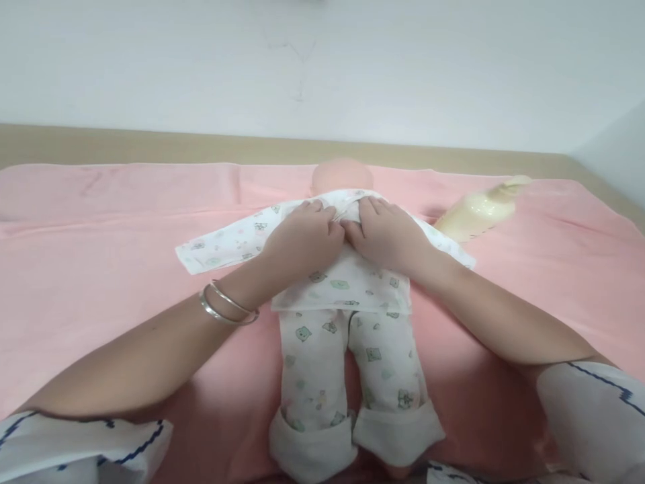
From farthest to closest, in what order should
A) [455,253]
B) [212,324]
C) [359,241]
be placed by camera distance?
[455,253], [359,241], [212,324]

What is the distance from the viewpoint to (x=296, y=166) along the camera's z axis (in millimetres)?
468

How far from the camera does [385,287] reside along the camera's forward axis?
0.257 m

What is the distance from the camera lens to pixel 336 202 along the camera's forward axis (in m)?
0.302

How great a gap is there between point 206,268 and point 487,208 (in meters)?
0.414

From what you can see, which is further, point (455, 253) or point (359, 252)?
point (455, 253)

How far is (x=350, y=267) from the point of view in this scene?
25.2 centimetres

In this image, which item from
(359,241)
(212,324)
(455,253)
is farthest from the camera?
(455,253)

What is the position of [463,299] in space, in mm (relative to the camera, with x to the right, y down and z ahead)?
(155, 84, 218)

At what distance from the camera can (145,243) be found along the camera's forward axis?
1.220 ft

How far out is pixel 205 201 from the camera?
420 millimetres

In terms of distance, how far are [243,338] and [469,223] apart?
0.369m

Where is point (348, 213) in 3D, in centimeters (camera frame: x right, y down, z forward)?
(3.6, -5.1, 28.1)

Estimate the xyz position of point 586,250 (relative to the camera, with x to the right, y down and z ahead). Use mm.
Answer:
(522, 23, 365)

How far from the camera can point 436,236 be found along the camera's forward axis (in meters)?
0.314

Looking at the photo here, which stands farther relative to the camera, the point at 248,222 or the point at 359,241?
the point at 248,222

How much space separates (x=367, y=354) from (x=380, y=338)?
0.088 ft

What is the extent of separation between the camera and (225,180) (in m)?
0.451

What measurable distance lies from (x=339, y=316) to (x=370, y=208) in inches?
7.39

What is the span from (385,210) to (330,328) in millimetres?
203

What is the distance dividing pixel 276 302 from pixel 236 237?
0.140m

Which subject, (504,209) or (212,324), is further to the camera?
(504,209)

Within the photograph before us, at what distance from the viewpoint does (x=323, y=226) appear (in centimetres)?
22.8
